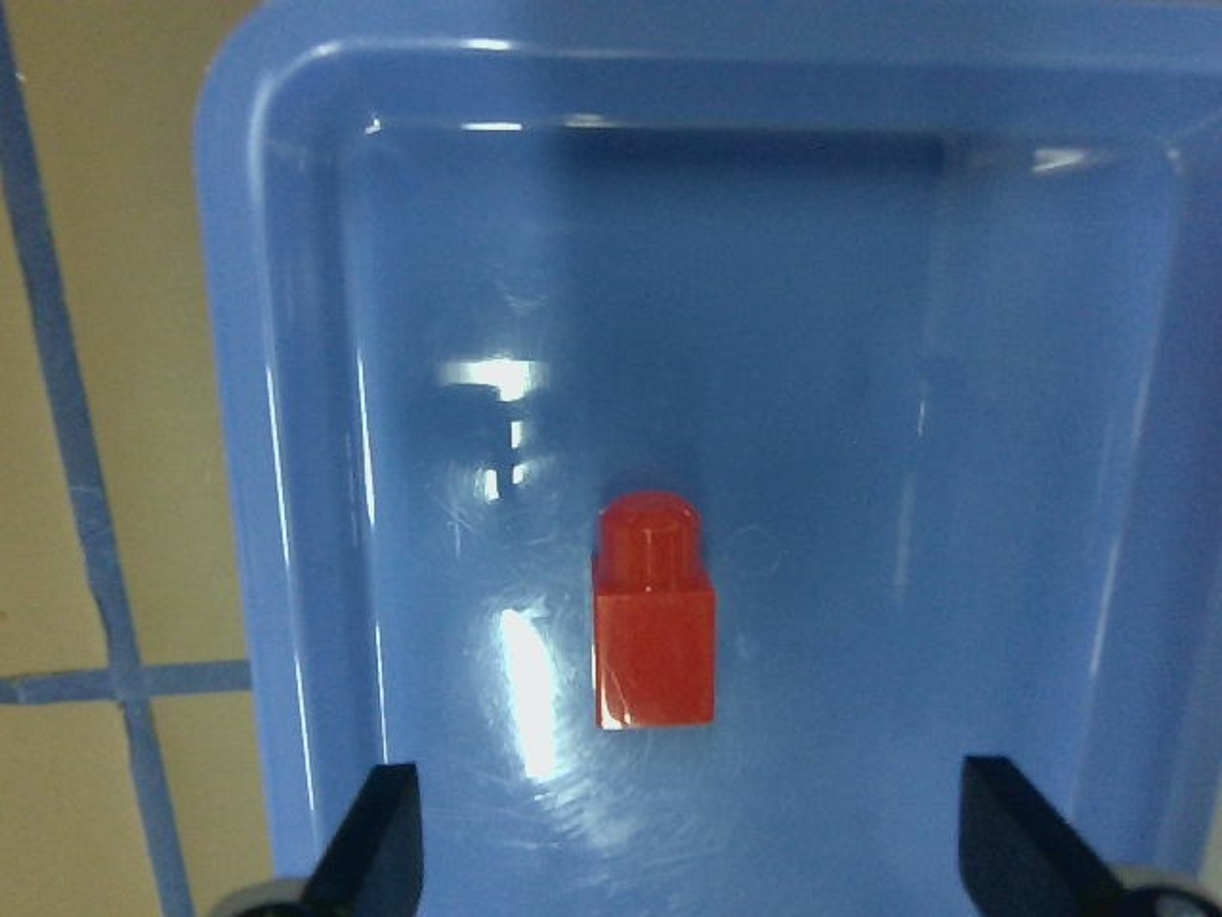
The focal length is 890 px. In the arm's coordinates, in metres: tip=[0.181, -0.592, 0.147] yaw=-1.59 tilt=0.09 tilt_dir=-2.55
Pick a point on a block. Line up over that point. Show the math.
Block: pixel (653, 616)
Going straight down, the gripper lands at: (652, 637)
Gap right in the picture: about 0.001 m
Gap up in the picture: about 0.006 m
Picture right, in the arm's axes = (cos(yaw), sin(yaw)) = (cos(-1.59), sin(-1.59)) = (-0.019, -1.000)
Picture up, in the arm's axes = (-sin(yaw), cos(yaw)) = (1.000, -0.019)
Move = gap right * picture right + gap up * picture up = 0.001 * (-0.019, -1.000) + 0.006 * (1.000, -0.019) = (0.006, -0.001) m
Target = tip + move = (0.181, -0.592) + (0.006, -0.001) = (0.187, -0.593) m
Distance to move = sqrt(0.006^2 + (-0.001)^2) = 0.006 m
Lined up before moving (within 0.02 m)? 0.006 < 0.02, so yes
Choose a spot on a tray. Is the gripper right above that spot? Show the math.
Tray: pixel (308, 383)
Going straight down, the gripper lands at: (652, 637)
Gap right in the picture: about -0.086 m
Gap up in the picture: about 0.066 m
Picture right, in the arm's axes = (cos(yaw), sin(yaw)) = (cos(-1.59), sin(-1.59)) = (-0.019, -1.000)
Picture up, in the arm's axes = (-sin(yaw), cos(yaw)) = (1.000, -0.019)
Move = gap right * picture right + gap up * picture up = -0.086 * (-0.019, -1.000) + 0.066 * (1.000, -0.019) = (0.068, 0.085) m
Target = tip + move = (0.181, -0.592) + (0.068, 0.085) = (0.249, -0.507) m
Distance to move = sqrt(0.068^2 + 0.085^2) = 0.109 m
Lined up (within 0.02 m)? 0.109 >= 0.02, so no
